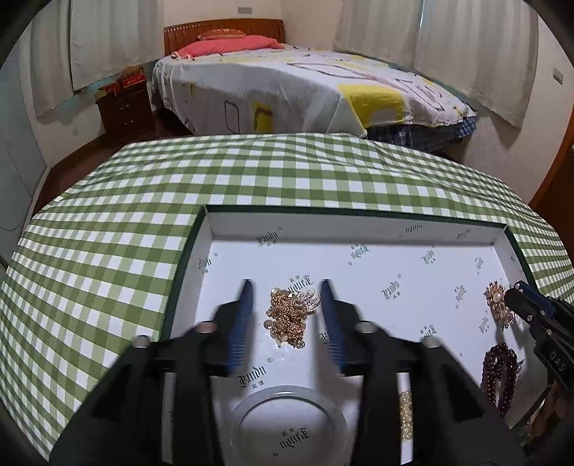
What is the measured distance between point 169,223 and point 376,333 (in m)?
0.194

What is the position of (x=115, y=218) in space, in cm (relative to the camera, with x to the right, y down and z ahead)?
(-19.3, -1.4, 19.3)

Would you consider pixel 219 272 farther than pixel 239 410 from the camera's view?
Yes

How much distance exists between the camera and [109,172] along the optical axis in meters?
0.292

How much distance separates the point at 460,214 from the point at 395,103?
0.323 metres

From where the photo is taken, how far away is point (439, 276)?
16.3cm

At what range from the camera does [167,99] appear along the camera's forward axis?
3.873 ft

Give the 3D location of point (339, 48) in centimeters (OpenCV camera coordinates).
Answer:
(46.8, -165.2, 144.2)

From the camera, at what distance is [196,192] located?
0.721 ft

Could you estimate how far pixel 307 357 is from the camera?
0.123m

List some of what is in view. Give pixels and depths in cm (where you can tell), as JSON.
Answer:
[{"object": "dark red bead bracelet", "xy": [500, 373]}, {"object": "gold chain", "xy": [291, 315]}, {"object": "white-lined tray", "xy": [352, 215], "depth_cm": 16.5}, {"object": "bed", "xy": [305, 90], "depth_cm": 37.1}]

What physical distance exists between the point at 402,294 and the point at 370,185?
12.7 cm

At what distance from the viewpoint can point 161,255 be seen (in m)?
0.168

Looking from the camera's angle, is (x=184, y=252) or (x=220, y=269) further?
(x=220, y=269)

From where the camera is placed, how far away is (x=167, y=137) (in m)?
1.397

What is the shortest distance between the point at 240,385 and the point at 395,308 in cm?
12.2

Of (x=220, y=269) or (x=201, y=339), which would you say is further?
(x=220, y=269)

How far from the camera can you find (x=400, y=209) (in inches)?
8.53
